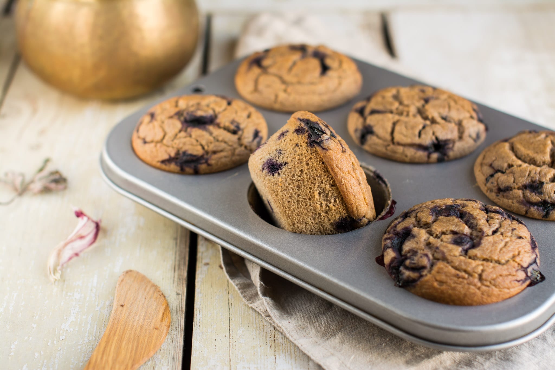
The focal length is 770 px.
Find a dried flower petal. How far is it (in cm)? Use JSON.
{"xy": [73, 244], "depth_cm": 40.2}
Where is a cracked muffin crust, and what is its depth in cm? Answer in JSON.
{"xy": [460, 253], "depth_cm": 33.4}
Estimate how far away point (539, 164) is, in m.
0.381
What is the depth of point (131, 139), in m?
0.427
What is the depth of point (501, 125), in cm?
43.2
